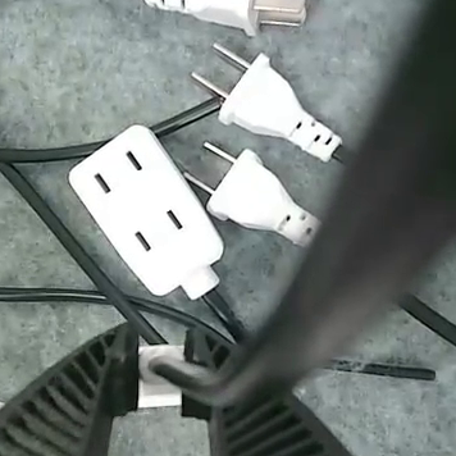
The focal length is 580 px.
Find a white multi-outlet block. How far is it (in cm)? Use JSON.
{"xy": [131, 187], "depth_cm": 17.9}
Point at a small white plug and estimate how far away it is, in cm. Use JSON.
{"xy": [231, 1], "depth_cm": 18.0}
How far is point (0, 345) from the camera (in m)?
0.206
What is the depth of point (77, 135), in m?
0.206
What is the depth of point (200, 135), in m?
0.200
